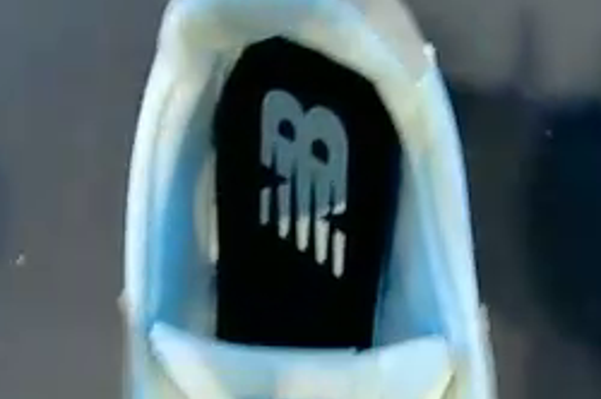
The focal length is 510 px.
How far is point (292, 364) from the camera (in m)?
0.113
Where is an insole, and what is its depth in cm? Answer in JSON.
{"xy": [308, 155], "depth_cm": 15.9}
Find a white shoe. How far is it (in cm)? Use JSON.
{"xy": [304, 306], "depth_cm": 16.9}
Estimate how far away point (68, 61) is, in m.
0.201
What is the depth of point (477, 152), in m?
0.199
